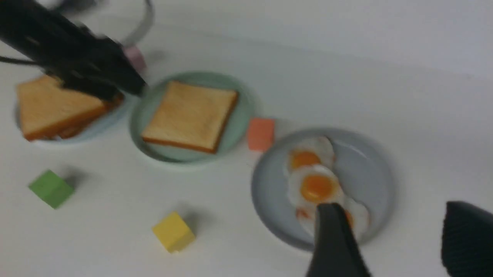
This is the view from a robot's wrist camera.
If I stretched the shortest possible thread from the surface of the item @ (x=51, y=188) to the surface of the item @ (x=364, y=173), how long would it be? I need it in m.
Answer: 0.248m.
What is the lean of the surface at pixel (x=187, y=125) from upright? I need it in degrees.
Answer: 84°.
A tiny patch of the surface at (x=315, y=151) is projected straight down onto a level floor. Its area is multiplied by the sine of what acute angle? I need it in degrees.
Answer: 84°.
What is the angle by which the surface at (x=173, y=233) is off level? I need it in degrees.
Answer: 1°.
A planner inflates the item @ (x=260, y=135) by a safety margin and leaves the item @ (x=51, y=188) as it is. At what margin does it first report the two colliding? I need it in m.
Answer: 0.250m.
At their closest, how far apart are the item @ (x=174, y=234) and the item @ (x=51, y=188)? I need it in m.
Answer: 0.149m.
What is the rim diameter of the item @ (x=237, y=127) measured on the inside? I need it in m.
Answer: 0.175m.
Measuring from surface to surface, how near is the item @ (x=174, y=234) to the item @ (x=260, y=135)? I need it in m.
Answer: 0.140m.
